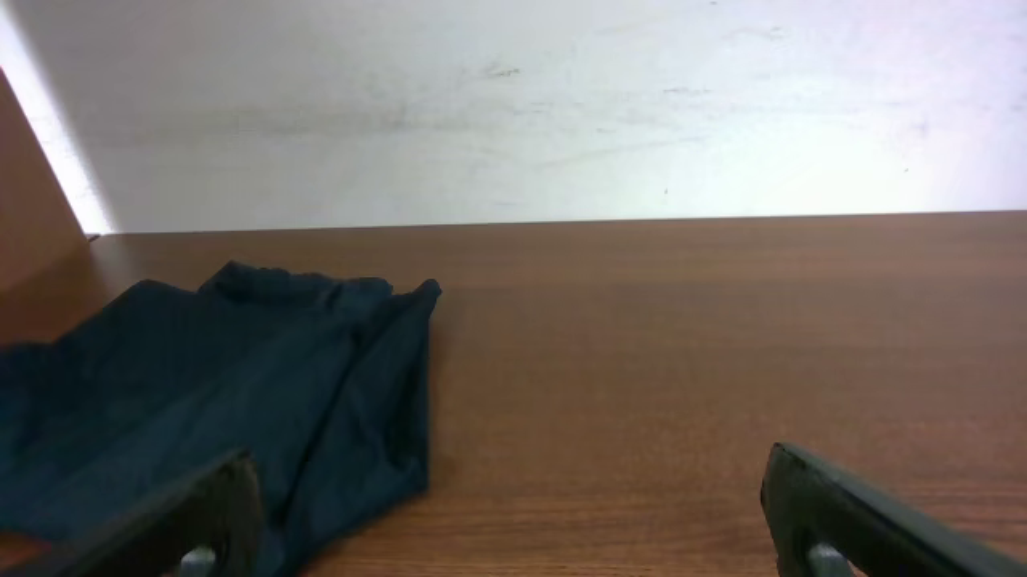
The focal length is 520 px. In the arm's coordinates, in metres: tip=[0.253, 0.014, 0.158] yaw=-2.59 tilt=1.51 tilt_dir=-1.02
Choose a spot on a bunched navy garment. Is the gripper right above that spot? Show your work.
Bunched navy garment: at (211, 393)
Going straight down, the gripper lands: below the image
Error right in the image ≈ -0.179 m
Error up in the image ≈ 0.164 m
Image right, in the arm's axes = (cos(yaw), sin(yaw)) = (cos(-2.59), sin(-2.59)) = (-0.852, -0.524)
Image up, in the arm's axes = (-sin(yaw), cos(yaw)) = (0.524, -0.852)
Move = error right × image right + error up × image up = -0.179 × (-0.852, -0.524) + 0.164 × (0.524, -0.852) = (0.238, -0.046) m
Goal = tip + move = (0.253, 0.014) + (0.238, -0.046) = (0.491, -0.032) m
Distance to move = √(0.238² + (-0.046)²) = 0.242 m
Lined up (within 0.02 m)? 0.242 ≥ 0.02, so no
